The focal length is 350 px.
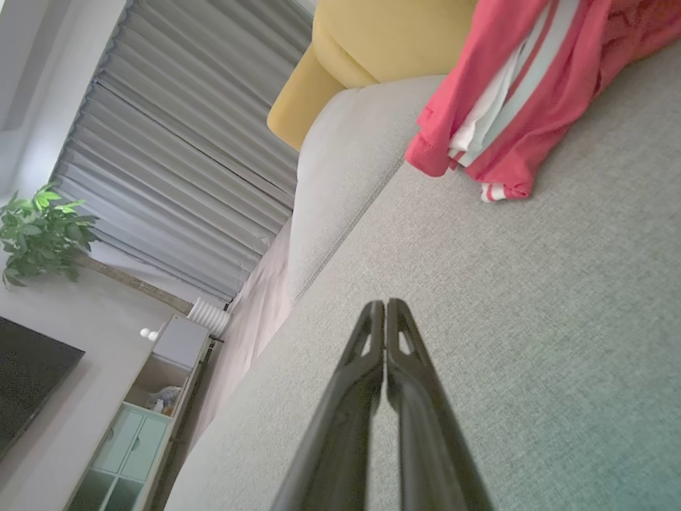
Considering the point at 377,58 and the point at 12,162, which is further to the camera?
the point at 12,162

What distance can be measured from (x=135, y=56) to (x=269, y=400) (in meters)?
3.87

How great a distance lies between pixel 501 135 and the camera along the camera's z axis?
197 millimetres

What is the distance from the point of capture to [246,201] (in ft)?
12.67

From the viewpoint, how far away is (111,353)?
283.1 centimetres

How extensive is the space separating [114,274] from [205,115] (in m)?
1.68

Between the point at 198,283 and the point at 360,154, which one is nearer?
the point at 360,154

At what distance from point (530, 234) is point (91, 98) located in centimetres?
419.4

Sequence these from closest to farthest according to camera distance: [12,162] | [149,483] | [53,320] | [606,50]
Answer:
[606,50]
[149,483]
[53,320]
[12,162]

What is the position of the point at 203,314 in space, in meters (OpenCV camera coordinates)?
(-1.290, 0.568, 3.439)

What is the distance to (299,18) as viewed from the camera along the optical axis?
3.28 meters

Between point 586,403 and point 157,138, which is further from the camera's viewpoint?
point 157,138

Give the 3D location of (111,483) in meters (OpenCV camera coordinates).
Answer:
(-1.201, 1.192, 1.829)

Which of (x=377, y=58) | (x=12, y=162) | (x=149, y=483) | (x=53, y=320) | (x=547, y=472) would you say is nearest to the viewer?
(x=547, y=472)

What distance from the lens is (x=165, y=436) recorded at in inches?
85.95

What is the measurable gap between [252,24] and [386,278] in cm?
370.4

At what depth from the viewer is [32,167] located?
137.30 inches

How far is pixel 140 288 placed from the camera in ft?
11.12

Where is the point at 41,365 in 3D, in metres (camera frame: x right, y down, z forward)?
(-1.924, 0.714, 2.362)

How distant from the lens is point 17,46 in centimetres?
270.8

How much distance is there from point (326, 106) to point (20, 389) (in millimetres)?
2599

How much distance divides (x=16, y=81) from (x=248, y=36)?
5.915 ft

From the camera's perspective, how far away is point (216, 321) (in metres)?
3.49
